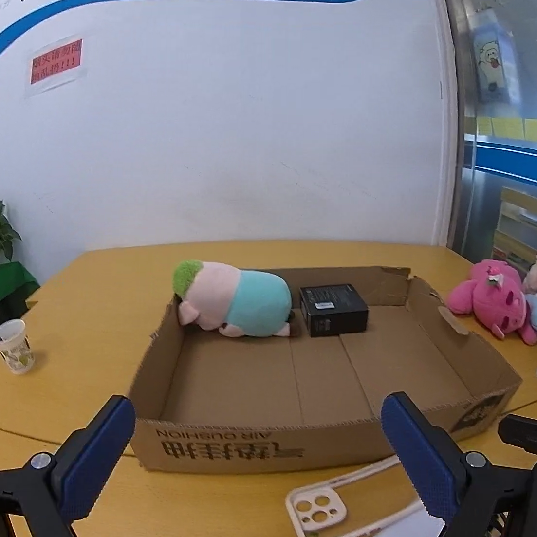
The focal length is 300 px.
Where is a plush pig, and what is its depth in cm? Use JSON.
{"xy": [238, 303], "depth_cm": 42.7}
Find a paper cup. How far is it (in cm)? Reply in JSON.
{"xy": [9, 336], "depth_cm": 36.8}
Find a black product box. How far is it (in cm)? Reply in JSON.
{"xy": [333, 309], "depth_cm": 45.9}
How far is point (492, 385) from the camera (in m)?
0.291
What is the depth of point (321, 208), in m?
0.927
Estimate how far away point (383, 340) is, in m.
0.460
